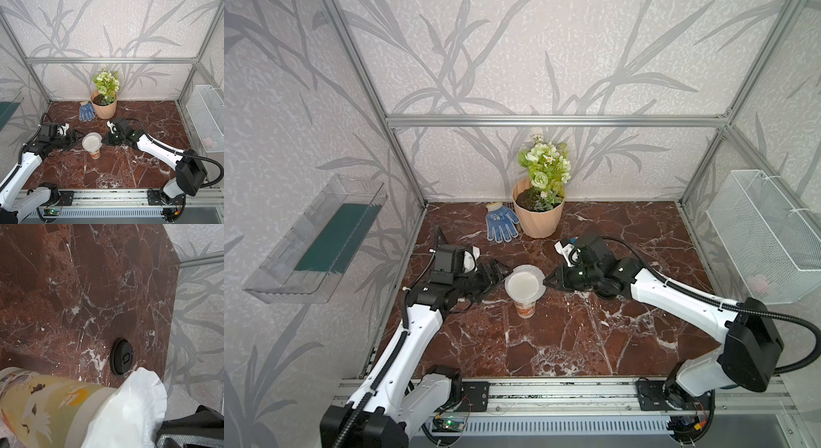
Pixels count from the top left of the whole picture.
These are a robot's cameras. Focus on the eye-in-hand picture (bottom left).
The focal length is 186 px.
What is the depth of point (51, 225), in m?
0.281
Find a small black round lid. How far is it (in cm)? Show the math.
Location: (122, 357)
Endpoints: (117, 375), (125, 339)
Apparent size = √((125 - 117)² + (375 - 339)²) = 37 px
Actual size ≈ 8.5 cm
Distance from the camera = focal length × actual size / apparent size = 186 × 8.5 / 37 = 42.7 cm
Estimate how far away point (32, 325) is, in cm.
27.1
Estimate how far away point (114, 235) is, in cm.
40.9
